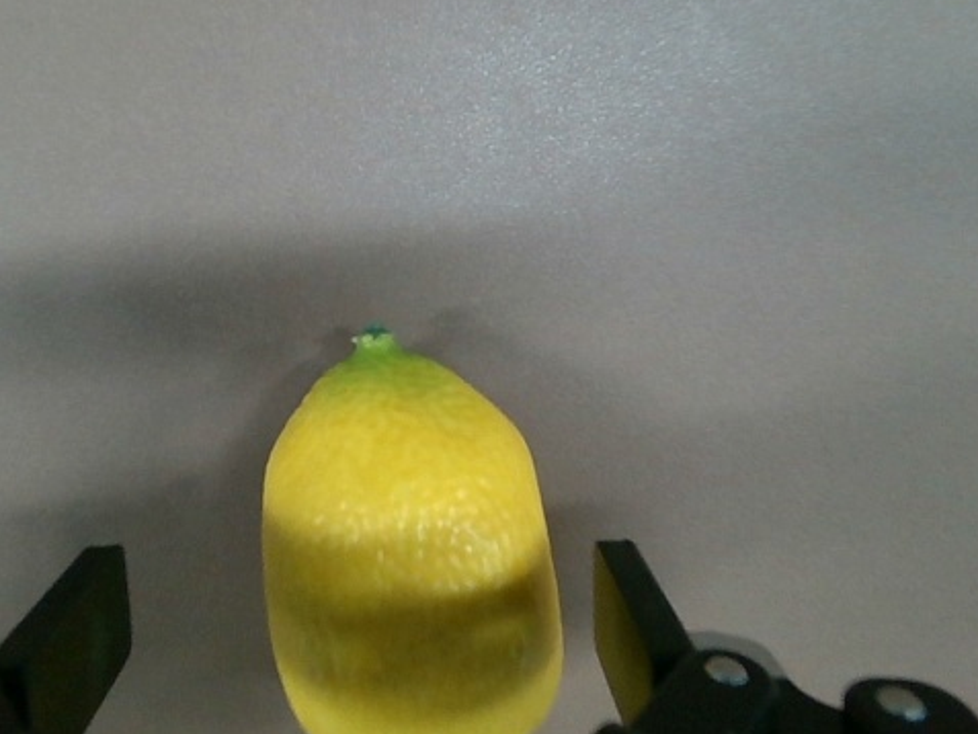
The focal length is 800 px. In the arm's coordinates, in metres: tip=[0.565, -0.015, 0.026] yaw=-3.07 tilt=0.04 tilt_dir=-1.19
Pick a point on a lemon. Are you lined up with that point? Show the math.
Lemon: at (413, 538)
Going straight down, the gripper lands at: (362, 554)
Error right in the picture ≈ 0.011 m
Error up in the picture ≈ 0.015 m
Picture right, in the arm's axes = (cos(yaw), sin(yaw)) = (cos(-3.07), sin(-3.07)) = (-0.997, -0.072)
Picture up, in the arm's axes = (-sin(yaw), cos(yaw)) = (0.072, -0.997)
Move = error right × picture right + error up × picture up = 0.011 × (-0.997, -0.072) + 0.015 × (0.072, -0.997) = (-0.010, -0.016) m
New position = tip + move = (0.565, -0.015) + (-0.010, -0.016) = (0.555, -0.031) m
Length of the move = √((-0.010)² + (-0.016)²) = 0.019 m
Lined up (within 0.02 m)? 0.019 < 0.02, so yes
